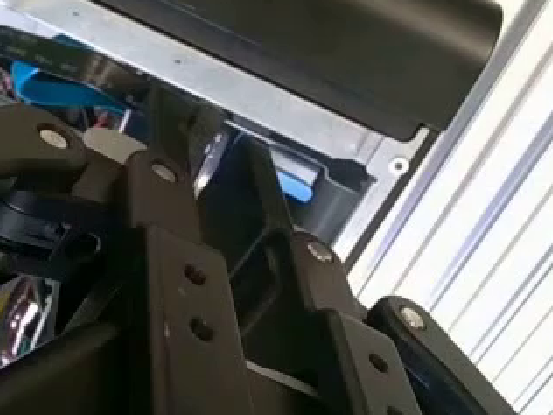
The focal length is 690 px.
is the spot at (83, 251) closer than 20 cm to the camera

Yes.

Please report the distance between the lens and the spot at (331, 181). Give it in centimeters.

19.7 cm.

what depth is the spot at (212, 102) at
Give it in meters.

0.174 m.

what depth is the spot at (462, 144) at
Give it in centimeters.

36.3 cm.

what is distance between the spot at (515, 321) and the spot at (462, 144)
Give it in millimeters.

113 mm.

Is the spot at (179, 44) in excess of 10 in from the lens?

No.

